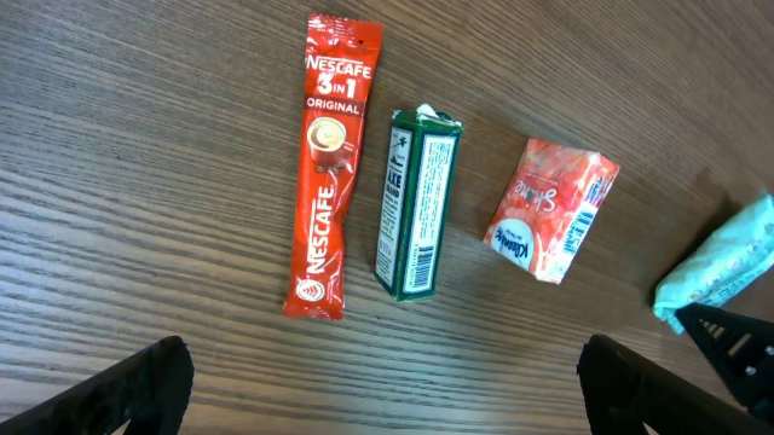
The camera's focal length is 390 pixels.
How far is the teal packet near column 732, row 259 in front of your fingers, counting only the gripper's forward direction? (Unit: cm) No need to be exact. Still 21 centimeters.
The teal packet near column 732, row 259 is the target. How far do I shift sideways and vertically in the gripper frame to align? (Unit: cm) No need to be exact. To center the teal packet near column 732, row 259 on the tool axis, the gripper moves 29 centimeters right and 10 centimeters down.
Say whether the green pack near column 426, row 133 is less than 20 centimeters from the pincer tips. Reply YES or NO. YES
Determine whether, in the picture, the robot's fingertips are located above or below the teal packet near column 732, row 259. The robot's fingertips appear below the teal packet near column 732, row 259 in the picture.
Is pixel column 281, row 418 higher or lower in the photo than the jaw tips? In the photo, pixel column 281, row 418 appears lower than the jaw tips.
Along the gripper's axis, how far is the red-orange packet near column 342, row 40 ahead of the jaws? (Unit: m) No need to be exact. About 0.12 meters along the axis.
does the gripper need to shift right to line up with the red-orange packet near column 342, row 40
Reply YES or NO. NO
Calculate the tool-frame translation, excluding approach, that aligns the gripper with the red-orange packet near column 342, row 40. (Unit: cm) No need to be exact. The in-plane displacement from the gripper axis to the red-orange packet near column 342, row 40 amounts to 2 centimeters left and 7 centimeters up.
